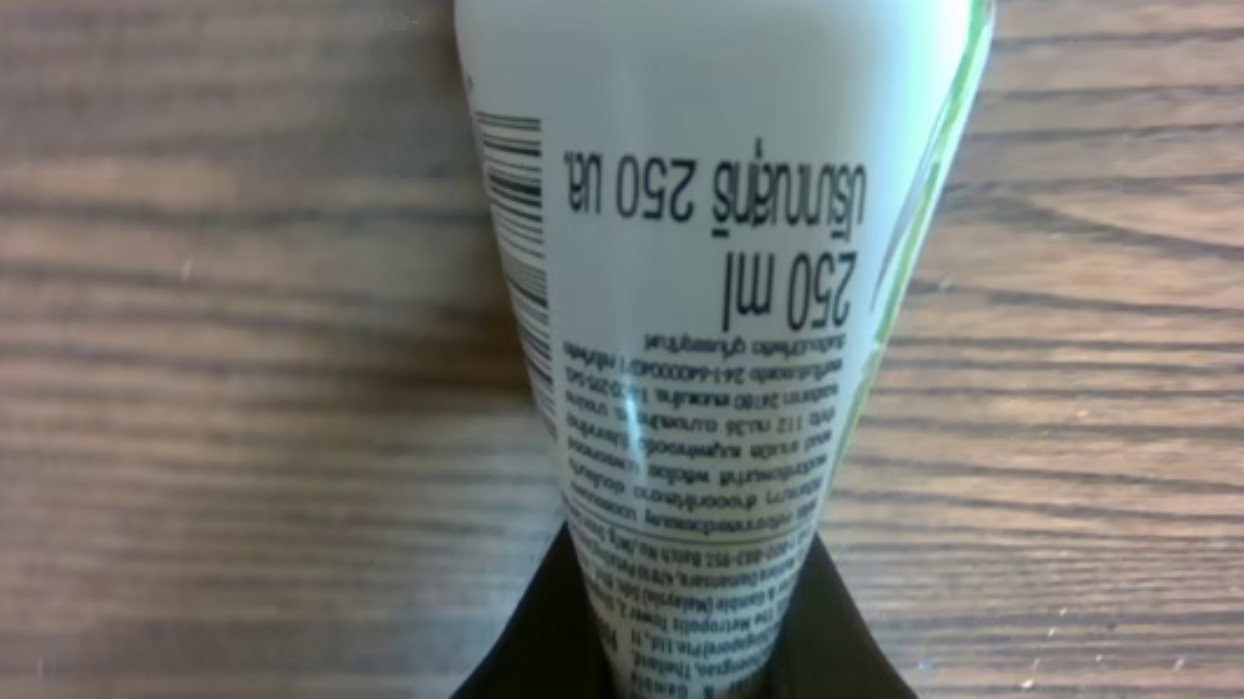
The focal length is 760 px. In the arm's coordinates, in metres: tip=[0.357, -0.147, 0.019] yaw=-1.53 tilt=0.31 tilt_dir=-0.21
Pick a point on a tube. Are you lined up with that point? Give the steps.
Tube: pixel (723, 8)
Spot straight below the gripper: (657, 461)
Error right in the image ≈ 0.004 m
Error up in the image ≈ 0.062 m
Image right, in the arm's axes = (cos(yaw), sin(yaw)) = (cos(-1.53), sin(-1.53)) = (0.041, -0.999)
Image up, in the arm's axes = (-sin(yaw), cos(yaw)) = (0.999, 0.041)
Move = error right × image right + error up × image up = 0.004 × (0.041, -0.999) + 0.062 × (0.999, 0.041) = (0.062, -0.001) m
Target = tip + move = (0.357, -0.147) + (0.062, -0.001) = (0.419, -0.148) m
Length of the move = √(0.062² + (-0.001)²) = 0.062 m
Lined up (within 0.02 m)? 0.062 ≥ 0.02, so no
